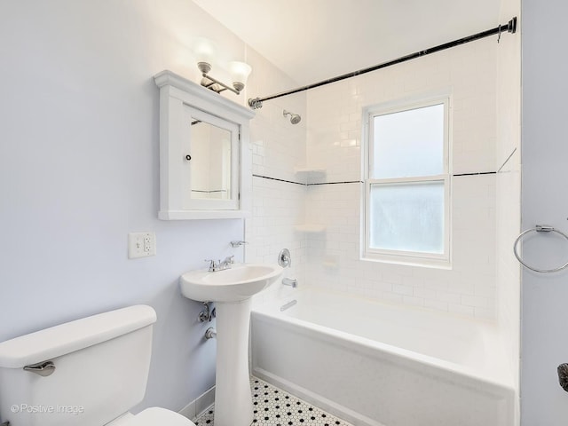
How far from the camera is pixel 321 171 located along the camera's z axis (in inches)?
103

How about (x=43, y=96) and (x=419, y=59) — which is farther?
(x=419, y=59)

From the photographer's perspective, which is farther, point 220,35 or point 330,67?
point 330,67

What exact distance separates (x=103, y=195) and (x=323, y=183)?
6.35 feet

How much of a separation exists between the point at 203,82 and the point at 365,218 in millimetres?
1791

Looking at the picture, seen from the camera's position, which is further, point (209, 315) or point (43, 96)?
point (209, 315)

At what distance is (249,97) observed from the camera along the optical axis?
2.09 metres

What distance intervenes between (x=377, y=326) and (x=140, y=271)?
76.3 inches

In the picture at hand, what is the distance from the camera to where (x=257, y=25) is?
6.00ft

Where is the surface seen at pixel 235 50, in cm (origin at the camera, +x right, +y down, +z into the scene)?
(-37, -123, 195)

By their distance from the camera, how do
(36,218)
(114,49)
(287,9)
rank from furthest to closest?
(287,9)
(114,49)
(36,218)

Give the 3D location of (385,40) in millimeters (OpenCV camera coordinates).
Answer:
(773, -1314, 1965)

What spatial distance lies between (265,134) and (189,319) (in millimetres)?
1543

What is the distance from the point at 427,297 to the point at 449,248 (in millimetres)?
448

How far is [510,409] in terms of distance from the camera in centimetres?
117

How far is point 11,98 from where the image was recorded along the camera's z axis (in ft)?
3.13

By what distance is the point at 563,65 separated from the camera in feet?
2.96

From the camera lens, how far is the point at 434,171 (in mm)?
2203

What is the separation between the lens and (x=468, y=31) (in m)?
1.86

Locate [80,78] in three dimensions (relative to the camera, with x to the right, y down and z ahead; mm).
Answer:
(-899, -594, 1140)

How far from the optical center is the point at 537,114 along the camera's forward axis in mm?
936

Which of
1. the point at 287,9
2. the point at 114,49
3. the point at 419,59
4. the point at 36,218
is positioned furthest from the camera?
the point at 419,59

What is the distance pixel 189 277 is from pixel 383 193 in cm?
186
